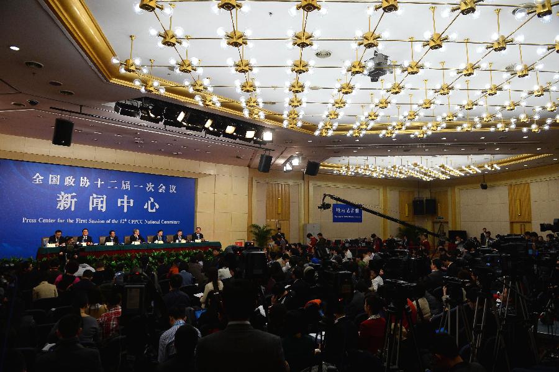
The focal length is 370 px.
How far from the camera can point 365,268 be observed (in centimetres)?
682

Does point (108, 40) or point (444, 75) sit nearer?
point (108, 40)

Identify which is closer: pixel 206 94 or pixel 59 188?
pixel 206 94

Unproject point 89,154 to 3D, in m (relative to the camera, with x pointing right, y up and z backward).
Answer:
(-6.13, 1.02, -11.84)

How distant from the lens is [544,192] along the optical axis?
50.7 ft

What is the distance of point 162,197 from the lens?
44.8ft

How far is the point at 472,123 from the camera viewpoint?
880 centimetres

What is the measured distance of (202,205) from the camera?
47.8ft

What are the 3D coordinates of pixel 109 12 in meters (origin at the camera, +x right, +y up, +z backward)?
(-2.23, 2.28, -4.82)

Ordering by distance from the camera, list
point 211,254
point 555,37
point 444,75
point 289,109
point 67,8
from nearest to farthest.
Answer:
1. point 67,8
2. point 555,37
3. point 444,75
4. point 289,109
5. point 211,254

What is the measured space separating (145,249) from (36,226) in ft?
11.6

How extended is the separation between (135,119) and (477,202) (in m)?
16.8

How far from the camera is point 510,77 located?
6.42m

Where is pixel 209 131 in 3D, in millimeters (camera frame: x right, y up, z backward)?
(-1628, 1262, -8461)

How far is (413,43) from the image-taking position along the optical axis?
5.51 meters

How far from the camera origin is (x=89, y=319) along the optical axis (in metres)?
3.39

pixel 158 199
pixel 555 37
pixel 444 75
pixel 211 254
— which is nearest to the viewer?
pixel 555 37

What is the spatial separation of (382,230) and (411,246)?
145 inches

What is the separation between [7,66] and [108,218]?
24.1ft

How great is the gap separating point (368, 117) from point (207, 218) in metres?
8.74

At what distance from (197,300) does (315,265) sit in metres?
1.83

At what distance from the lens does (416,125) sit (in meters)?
9.52

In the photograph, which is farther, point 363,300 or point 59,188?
point 59,188
